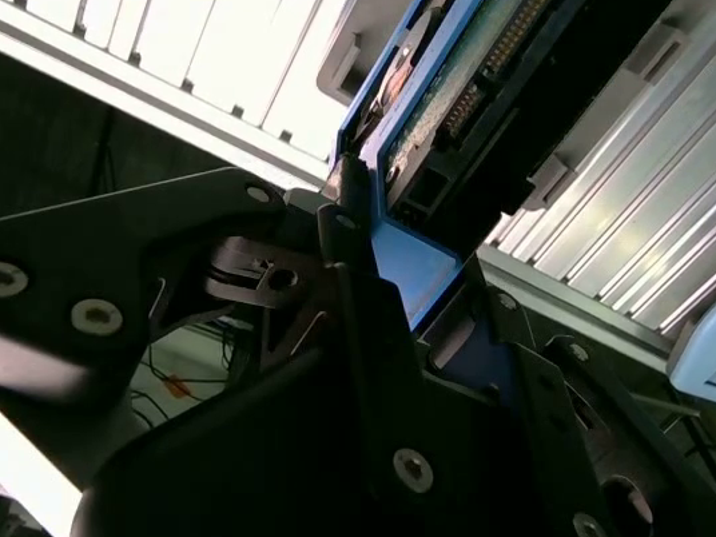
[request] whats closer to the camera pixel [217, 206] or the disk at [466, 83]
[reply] pixel [217, 206]
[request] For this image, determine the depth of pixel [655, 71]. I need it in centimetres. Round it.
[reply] approx. 35 cm
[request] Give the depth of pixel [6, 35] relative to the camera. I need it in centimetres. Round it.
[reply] approx. 36 cm
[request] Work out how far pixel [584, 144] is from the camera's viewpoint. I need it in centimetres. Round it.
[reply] approx. 40 cm
